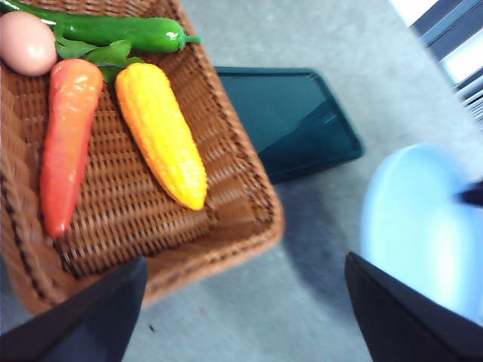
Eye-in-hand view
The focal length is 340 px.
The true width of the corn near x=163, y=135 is 5 cm.
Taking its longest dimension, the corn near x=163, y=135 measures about 14 cm.
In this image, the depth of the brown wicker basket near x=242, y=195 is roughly 31 cm.
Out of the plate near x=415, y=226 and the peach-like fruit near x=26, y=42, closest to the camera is the peach-like fruit.
